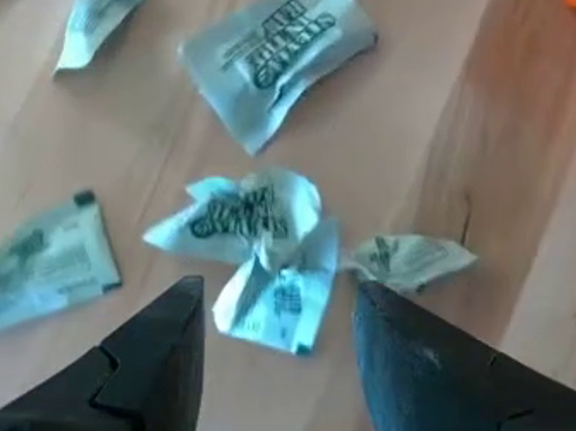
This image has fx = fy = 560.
Along the camera's viewing axis, the spot at (410, 95) is 18.9cm out.
Relative to the camera, the crumpled sachet at (258, 249) sits at a depth of 17.6cm.
The spot at (542, 93) is at a depth of 18.9cm.
The spot at (188, 35) is at a depth of 19.2cm.
The distance from the camera to the spot at (236, 100) is 18.2cm.
The spot at (140, 224) lies at roughly 18.4cm from the camera.
The spot at (222, 354) has a depth from the camera of 17.8cm.
The estimated depth of the spot at (408, 74) from the camera is 19.0cm.
